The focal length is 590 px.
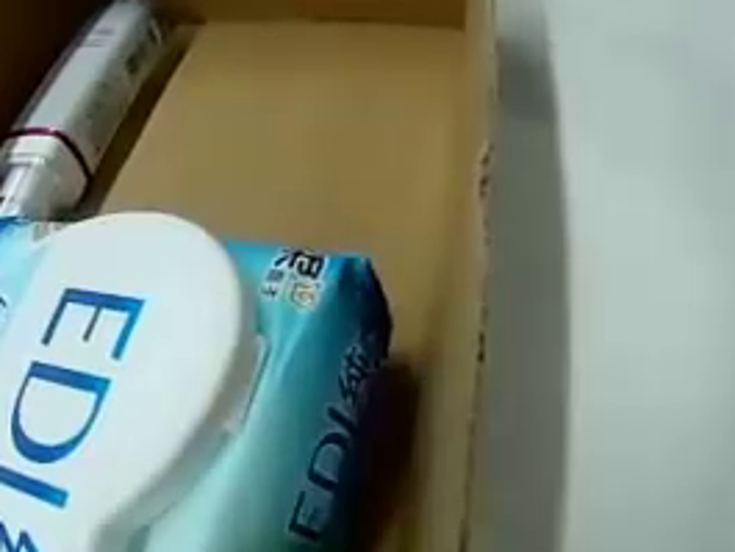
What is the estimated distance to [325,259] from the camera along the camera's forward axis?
0.350ft

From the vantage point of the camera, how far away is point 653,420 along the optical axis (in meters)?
0.13

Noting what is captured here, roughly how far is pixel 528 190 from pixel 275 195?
0.08m

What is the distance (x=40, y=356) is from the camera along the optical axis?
0.09 m

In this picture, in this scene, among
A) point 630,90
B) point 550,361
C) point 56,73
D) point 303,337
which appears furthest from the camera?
point 630,90

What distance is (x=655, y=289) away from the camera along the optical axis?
0.503 ft

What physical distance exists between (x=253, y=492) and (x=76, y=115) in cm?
14.4

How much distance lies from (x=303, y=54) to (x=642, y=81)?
0.13m

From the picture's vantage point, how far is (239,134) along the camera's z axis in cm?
19.2

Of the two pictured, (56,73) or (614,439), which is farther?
(56,73)

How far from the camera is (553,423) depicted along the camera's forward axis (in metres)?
0.14

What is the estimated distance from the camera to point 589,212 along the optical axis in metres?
0.17

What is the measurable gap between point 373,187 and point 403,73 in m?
0.06

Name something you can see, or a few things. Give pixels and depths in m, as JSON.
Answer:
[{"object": "metal bottle", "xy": [76, 104], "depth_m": 0.170}]

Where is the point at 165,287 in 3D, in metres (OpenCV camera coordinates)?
(-0.033, 0.001, 0.091)

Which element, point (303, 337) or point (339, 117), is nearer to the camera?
point (303, 337)

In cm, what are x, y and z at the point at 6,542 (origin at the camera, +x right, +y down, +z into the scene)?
(-5.4, 3.7, 6.8)

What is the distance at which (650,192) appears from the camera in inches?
6.78
